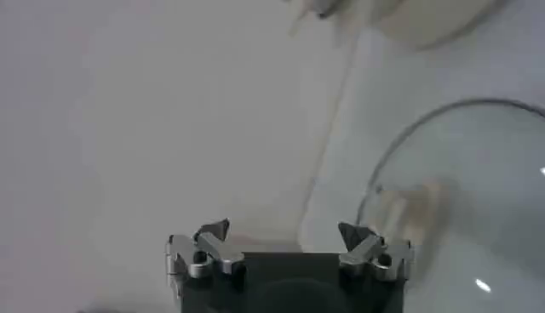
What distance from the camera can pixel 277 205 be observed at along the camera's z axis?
673mm

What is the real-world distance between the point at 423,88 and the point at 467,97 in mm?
75

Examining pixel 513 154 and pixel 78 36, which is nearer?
pixel 513 154

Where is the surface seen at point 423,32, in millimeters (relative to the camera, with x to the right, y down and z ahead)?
(180, -146, 327)

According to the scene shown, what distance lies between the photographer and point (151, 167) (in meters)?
0.622

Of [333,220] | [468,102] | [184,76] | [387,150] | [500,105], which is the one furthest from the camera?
[184,76]

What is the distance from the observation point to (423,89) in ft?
1.174

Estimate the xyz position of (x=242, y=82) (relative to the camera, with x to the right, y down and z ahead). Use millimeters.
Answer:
(-62, -162, 616)

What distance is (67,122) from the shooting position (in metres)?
0.586

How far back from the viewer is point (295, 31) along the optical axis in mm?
611

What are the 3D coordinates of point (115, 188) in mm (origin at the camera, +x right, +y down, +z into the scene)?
(-345, 70, 621)

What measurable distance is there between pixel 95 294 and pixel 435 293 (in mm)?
713

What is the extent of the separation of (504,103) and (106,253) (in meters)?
0.756

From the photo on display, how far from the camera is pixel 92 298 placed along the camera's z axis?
2.144ft

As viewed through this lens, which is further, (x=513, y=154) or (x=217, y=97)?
(x=217, y=97)

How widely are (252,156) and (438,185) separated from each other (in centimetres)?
41.3

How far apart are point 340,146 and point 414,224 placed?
12.23 inches

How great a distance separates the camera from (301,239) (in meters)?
0.672

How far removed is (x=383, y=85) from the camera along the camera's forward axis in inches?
18.05

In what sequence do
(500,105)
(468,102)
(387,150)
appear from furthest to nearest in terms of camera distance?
(387,150), (468,102), (500,105)

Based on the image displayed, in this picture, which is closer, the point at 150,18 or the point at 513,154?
the point at 513,154

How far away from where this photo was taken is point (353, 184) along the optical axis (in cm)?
48.7

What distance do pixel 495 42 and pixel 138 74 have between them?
0.590 metres
